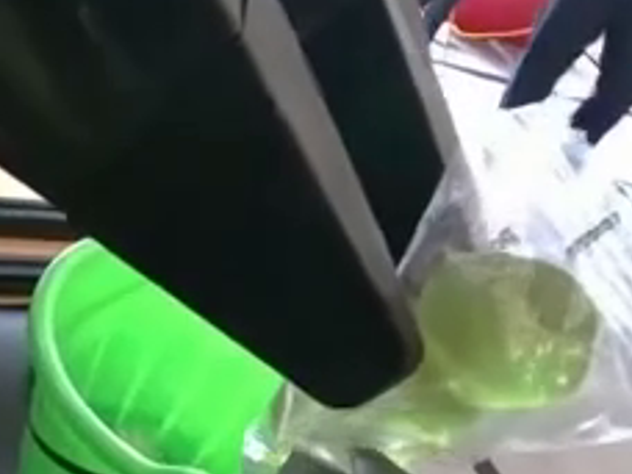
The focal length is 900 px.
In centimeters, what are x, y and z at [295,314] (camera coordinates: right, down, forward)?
(-0.2, 0.8, 8.9)

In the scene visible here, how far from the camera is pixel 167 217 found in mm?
91

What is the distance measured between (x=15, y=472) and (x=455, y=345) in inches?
16.42

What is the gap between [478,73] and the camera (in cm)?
423.9

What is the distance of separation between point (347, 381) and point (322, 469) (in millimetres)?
12

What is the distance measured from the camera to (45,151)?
94 mm

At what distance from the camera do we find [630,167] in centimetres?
414.9

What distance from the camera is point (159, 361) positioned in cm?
49.4

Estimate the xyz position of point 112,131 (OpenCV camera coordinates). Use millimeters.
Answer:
(-21, -10, 91)

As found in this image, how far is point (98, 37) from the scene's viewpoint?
0.091m

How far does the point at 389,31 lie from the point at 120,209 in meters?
0.047

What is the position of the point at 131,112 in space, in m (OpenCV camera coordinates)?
(-0.018, -0.012, 0.090)

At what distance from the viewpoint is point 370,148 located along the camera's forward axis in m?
0.119

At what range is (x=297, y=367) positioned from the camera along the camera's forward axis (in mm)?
90

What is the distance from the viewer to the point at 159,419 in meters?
0.507
